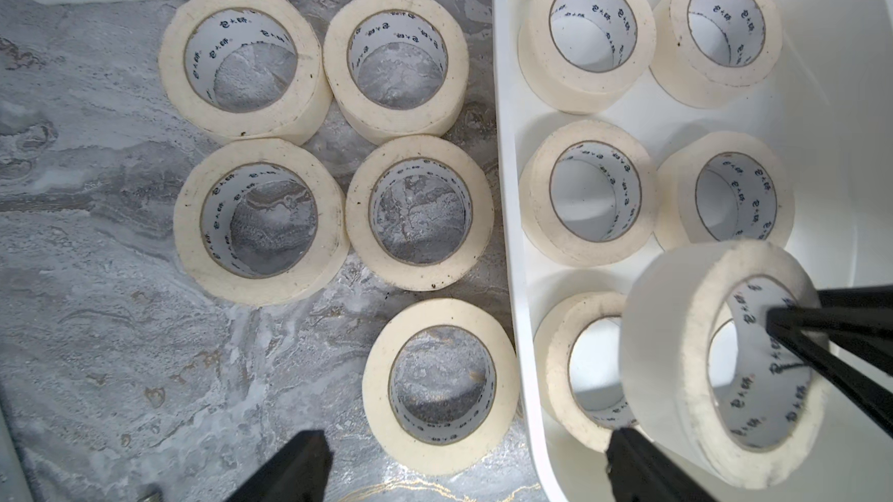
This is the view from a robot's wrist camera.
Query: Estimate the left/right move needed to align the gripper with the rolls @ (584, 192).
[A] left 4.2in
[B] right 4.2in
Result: B
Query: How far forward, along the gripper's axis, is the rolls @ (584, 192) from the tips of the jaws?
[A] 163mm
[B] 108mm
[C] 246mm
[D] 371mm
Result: C
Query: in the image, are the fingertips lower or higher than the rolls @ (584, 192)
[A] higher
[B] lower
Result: B
